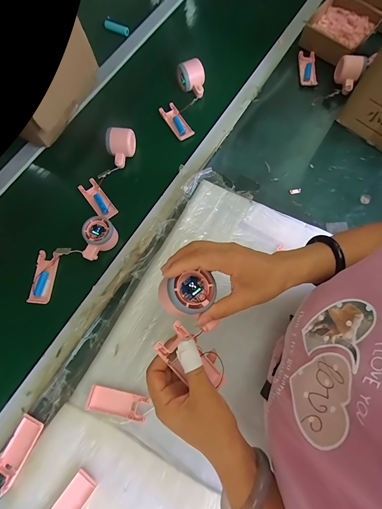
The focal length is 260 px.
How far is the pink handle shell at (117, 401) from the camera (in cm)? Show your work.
Edges: (90, 390), (149, 404)
Actual size ≈ 10.4 cm
Apparent size = √((149 - 90)² + (404 - 390)²) = 61 px
Depth = focal length · actual size / apparent size = 260 · 10.4 / 61 = 44.3 cm
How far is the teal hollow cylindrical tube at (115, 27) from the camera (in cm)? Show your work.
Edges: (103, 22), (129, 33)
Actual size ≈ 7.5 cm
Apparent size = √((129 - 103)² + (33 - 22)²) = 28 px
Depth = focal length · actual size / apparent size = 260 · 7.5 / 28 = 69.6 cm
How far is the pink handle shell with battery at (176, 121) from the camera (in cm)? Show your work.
Edges: (160, 107), (185, 140)
Actual size ≈ 9.8 cm
Apparent size = √((185 - 160)² + (140 - 107)²) = 41 px
Depth = focal length · actual size / apparent size = 260 · 9.8 / 41 = 62.1 cm
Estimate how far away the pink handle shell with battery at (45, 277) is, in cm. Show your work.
Edges: (54, 252), (41, 304)
Actual size ≈ 10.7 cm
Apparent size = √((54 - 41)² + (304 - 252)²) = 54 px
Depth = focal length · actual size / apparent size = 260 · 10.7 / 54 = 51.5 cm
